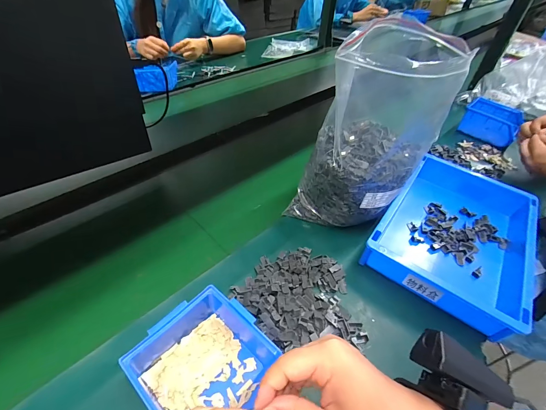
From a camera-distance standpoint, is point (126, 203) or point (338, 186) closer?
point (338, 186)

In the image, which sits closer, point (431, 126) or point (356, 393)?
point (356, 393)

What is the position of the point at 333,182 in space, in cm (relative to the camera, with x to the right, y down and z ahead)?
(9.1, -3.4, 42.2)

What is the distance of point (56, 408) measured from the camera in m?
0.298

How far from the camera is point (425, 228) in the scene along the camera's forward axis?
1.661 ft

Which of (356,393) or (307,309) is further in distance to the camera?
(307,309)

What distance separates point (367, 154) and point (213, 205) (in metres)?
0.297

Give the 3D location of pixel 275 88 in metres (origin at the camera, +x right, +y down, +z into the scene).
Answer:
(0.008, -0.400, 0.955)

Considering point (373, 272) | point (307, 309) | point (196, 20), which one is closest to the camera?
point (307, 309)

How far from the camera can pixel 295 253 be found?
0.457m

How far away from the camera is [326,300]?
1.319 ft

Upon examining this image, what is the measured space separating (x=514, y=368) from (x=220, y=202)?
4.172 feet

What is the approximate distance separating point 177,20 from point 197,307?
1.260m

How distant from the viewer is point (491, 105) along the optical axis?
79.8 cm

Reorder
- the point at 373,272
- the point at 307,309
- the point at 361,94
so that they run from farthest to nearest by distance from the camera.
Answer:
the point at 361,94, the point at 373,272, the point at 307,309

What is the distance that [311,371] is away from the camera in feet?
0.646

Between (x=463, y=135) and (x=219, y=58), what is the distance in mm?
1049

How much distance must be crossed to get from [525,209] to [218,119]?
89.1cm

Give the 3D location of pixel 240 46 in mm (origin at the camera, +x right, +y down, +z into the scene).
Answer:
(-150, -721, 1267)

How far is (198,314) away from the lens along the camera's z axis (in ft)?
1.229

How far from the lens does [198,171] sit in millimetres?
684

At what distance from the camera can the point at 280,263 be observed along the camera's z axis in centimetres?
43.8

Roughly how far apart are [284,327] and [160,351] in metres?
0.154
